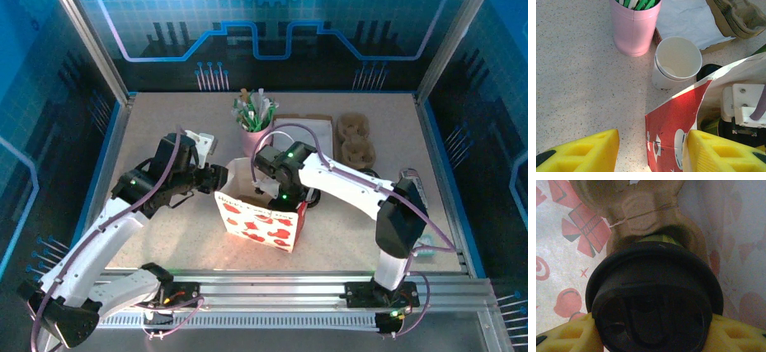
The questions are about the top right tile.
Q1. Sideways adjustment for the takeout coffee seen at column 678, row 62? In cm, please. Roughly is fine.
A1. right 6

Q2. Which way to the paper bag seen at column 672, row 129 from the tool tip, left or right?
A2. right

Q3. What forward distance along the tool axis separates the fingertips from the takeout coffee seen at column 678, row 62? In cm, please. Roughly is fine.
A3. 25

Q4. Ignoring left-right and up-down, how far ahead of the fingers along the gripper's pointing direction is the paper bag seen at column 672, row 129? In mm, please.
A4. 24

